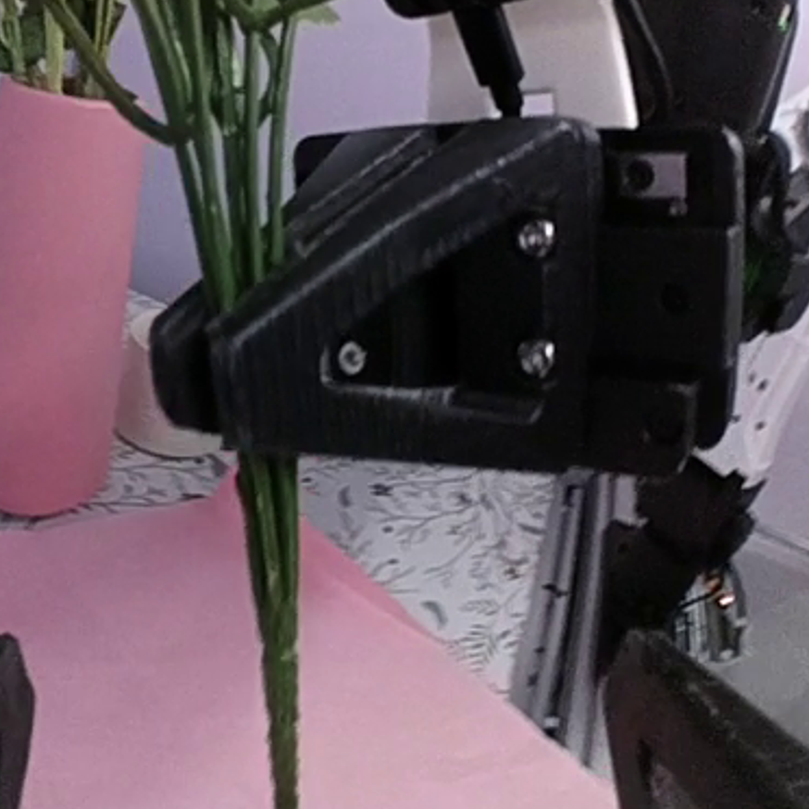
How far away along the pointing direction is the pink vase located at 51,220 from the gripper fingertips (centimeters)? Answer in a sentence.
Projected onto the approach axis, the distance from the fingertips to the pink vase located at 51,220 comes to 30.0 cm.
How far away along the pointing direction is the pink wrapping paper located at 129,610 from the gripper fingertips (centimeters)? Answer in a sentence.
Projected onto the approach axis, the distance from the fingertips to the pink wrapping paper located at 129,610 comes to 22.9 cm.
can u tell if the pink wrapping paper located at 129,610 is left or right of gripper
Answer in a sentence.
With the gripper as reference, the pink wrapping paper located at 129,610 sits to the left.
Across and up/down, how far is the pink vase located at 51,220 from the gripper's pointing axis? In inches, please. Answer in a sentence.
Aligning the claw with the pink vase located at 51,220 in the end effector's frame takes 5.7 in left and 1.3 in down.
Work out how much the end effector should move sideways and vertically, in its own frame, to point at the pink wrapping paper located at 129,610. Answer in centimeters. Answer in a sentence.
The sideways and vertical offset from the gripper's axis to the pink wrapping paper located at 129,610 is 11.3 cm left and 25.2 cm down.
